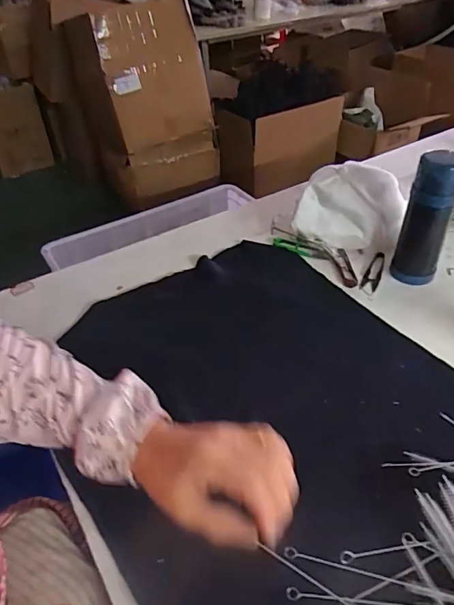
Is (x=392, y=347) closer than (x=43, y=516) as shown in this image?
No

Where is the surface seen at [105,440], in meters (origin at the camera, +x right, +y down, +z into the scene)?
(-0.095, 0.108, 0.361)

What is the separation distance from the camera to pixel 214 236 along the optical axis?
0.849m

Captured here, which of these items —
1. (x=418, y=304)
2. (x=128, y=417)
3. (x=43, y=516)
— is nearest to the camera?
(x=128, y=417)

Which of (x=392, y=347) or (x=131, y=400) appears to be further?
(x=392, y=347)

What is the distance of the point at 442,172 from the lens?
2.047ft

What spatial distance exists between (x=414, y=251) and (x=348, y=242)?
4.49 inches

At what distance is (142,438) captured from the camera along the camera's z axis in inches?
14.27

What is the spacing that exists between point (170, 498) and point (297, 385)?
0.288 m

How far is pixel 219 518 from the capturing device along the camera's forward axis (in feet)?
1.072

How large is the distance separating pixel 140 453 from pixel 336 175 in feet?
1.913

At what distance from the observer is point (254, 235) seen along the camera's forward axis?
0.833 meters

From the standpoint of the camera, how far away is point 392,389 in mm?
572

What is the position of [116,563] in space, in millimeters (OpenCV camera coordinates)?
(-105, 250, 442)

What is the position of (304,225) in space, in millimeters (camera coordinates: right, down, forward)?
(136, -136, 811)

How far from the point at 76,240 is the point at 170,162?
0.905 meters

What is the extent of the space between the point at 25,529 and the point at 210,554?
207 mm

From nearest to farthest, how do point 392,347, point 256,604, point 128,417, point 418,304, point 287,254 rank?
1. point 128,417
2. point 256,604
3. point 392,347
4. point 418,304
5. point 287,254

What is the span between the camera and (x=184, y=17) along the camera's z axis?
176.4 cm

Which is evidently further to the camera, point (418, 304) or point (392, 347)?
point (418, 304)

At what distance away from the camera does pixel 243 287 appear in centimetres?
72.9

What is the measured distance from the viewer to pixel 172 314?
0.689 meters

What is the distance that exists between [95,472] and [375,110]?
7.635ft
